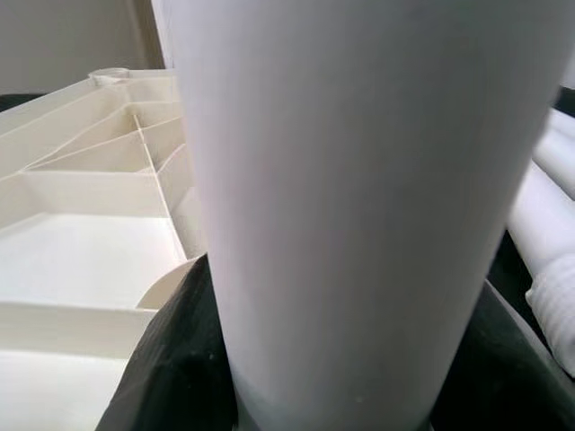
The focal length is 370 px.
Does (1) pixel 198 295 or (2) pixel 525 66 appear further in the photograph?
(1) pixel 198 295

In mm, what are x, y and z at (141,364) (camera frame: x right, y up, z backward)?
(-22, -23, -55)

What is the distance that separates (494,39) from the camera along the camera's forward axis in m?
0.040

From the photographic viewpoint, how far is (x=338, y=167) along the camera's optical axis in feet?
0.151

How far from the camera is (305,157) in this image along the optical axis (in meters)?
0.046

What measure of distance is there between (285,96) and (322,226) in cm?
1.8

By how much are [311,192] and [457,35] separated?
0.024 metres

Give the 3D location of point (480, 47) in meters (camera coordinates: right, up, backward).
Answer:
(0.021, 0.018, -0.040)

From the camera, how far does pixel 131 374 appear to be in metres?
0.055

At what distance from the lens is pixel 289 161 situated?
4.7 centimetres

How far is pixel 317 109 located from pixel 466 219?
0.026m

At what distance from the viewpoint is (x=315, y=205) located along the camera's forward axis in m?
0.049

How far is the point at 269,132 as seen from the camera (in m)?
0.047

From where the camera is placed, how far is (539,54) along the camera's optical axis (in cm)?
4.1

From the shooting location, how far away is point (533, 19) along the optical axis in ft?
0.128

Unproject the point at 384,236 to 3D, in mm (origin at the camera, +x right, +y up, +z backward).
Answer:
(13, -4, -50)
